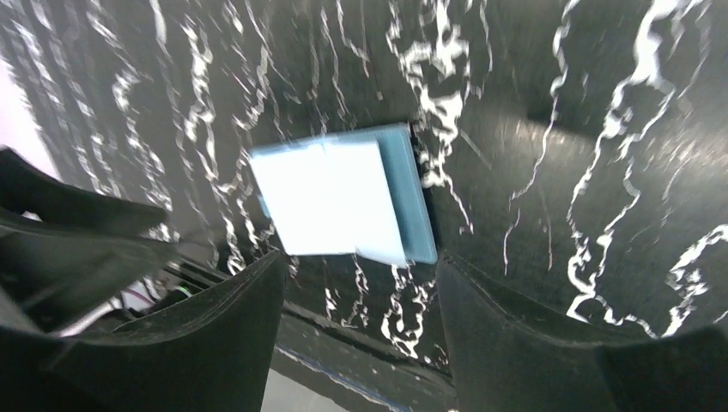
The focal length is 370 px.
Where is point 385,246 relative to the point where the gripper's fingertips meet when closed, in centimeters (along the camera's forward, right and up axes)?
(13.2, 1.8, -0.9)

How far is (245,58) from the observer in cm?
29.3

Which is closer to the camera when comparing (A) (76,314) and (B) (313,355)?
(A) (76,314)

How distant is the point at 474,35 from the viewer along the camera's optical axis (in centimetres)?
20.7

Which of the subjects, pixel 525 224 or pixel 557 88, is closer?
pixel 557 88

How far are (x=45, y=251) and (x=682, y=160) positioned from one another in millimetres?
340

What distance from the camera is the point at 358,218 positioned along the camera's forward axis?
29.4cm

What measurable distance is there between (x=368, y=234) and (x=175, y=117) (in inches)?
9.25

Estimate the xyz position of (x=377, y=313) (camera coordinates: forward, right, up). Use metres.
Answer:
(0.356, 0.012, -0.099)

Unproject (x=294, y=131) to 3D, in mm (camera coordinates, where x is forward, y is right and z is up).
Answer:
(302, -57, 63)

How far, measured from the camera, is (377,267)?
328 millimetres

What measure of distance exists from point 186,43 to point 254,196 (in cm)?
14.6

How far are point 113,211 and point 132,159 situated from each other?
0.18 m

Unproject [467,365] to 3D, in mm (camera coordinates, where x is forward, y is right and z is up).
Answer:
(105, 29, -44)

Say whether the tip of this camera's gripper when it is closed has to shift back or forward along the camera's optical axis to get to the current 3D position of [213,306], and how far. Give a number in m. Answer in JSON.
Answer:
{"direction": "back", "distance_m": 0.063}

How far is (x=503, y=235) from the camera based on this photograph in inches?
10.01

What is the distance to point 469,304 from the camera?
0.10m

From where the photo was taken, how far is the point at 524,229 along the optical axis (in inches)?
9.65

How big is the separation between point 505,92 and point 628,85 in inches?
2.32

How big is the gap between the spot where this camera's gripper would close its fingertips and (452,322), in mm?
45

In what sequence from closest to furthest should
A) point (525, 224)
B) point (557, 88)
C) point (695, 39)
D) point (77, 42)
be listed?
point (695, 39) → point (557, 88) → point (525, 224) → point (77, 42)

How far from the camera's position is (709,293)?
208mm

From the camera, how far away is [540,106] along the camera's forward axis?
0.679ft

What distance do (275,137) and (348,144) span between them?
85 mm

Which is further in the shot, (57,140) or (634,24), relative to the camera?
(57,140)

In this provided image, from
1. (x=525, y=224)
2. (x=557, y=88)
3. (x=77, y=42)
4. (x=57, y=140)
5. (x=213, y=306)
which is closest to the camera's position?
(x=213, y=306)

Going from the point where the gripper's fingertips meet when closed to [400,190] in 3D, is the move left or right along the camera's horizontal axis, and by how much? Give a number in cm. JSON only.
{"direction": "right", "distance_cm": 2.7}
